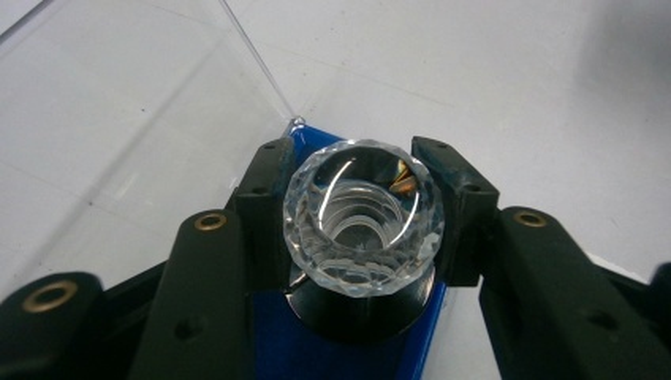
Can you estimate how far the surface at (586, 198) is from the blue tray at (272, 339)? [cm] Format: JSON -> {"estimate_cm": 15.0}
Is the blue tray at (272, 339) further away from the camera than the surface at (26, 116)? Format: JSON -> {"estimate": false}
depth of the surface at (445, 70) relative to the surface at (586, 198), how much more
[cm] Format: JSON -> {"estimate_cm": 3.2}
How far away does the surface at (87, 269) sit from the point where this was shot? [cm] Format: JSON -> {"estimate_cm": 14.0}
